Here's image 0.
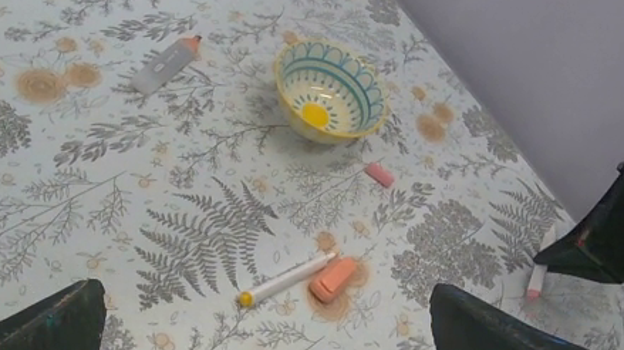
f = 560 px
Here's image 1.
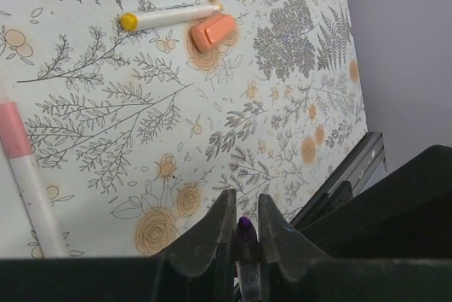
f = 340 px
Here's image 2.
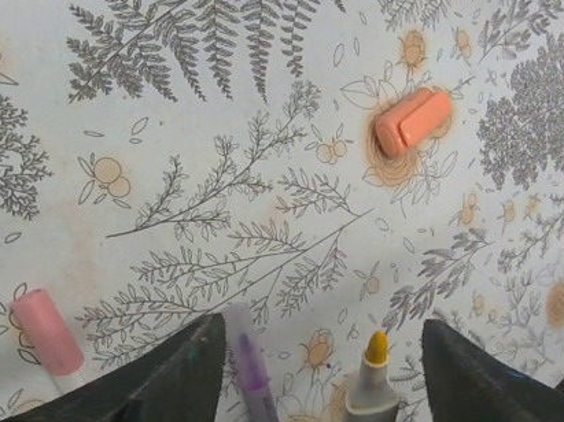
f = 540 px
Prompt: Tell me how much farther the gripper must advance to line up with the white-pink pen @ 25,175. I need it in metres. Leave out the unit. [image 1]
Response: 0.034

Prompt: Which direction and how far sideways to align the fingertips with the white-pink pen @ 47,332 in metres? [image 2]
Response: left by 0.097

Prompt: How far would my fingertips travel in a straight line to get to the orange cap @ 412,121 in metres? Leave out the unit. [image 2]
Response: 0.165

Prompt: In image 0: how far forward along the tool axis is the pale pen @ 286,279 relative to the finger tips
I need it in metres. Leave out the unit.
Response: 0.190

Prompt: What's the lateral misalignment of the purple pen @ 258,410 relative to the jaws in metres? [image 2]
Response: left by 0.031

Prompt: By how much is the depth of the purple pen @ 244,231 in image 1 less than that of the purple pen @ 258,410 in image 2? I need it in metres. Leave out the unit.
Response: 0.127

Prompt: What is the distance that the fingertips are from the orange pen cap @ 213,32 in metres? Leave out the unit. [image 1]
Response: 0.198

